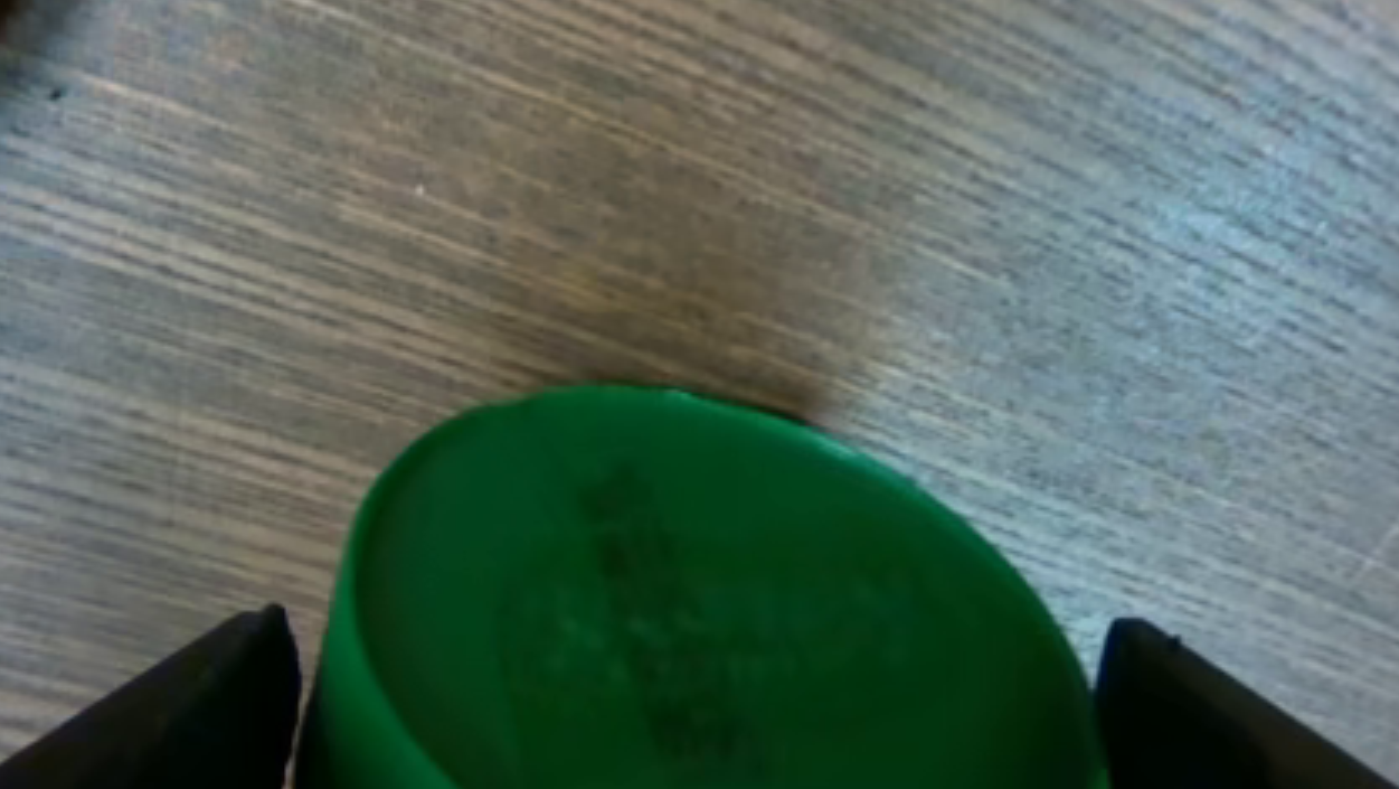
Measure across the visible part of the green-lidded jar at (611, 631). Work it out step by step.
True size ≈ 6.5 cm
Opposite edges: (330, 631), (1058, 631)
Size in pixels = 1058 - 330 = 728 px
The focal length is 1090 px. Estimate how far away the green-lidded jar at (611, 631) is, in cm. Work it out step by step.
Distance from the camera = focal length · true size / size in pixels = 1090 · 6.5 / 728 = 9.7 cm
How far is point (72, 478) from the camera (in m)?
0.12
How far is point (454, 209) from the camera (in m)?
0.11
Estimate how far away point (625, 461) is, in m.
0.11
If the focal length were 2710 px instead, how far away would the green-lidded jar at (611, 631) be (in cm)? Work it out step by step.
Distance from the camera = focal length · true size / size in pixels = 2710 · 6.5 / 728 = 24.2 cm
